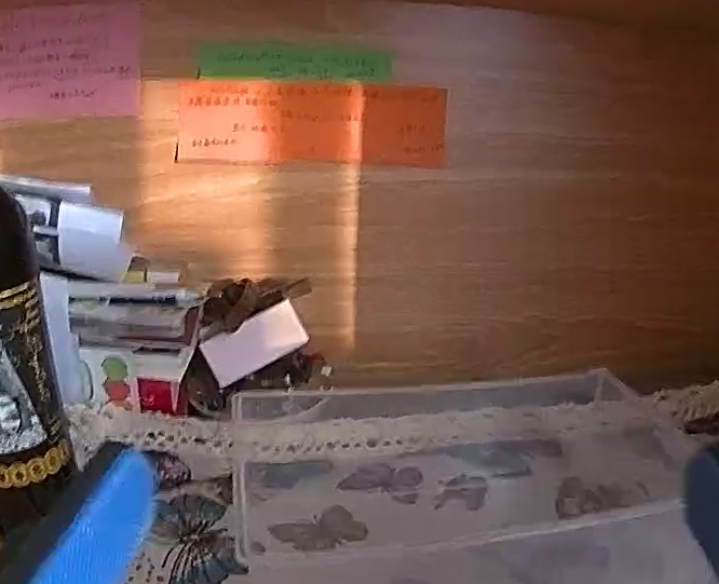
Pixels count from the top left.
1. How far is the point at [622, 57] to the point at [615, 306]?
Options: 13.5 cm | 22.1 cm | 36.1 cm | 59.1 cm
22.1 cm
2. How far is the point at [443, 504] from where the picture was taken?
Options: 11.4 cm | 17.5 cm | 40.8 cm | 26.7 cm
40.8 cm
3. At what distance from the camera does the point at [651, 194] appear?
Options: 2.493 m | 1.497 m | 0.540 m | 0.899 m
0.540 m
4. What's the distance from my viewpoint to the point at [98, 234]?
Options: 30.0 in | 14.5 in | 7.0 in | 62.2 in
14.5 in
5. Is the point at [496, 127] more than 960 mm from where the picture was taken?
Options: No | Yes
No
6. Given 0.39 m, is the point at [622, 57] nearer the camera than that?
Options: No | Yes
No
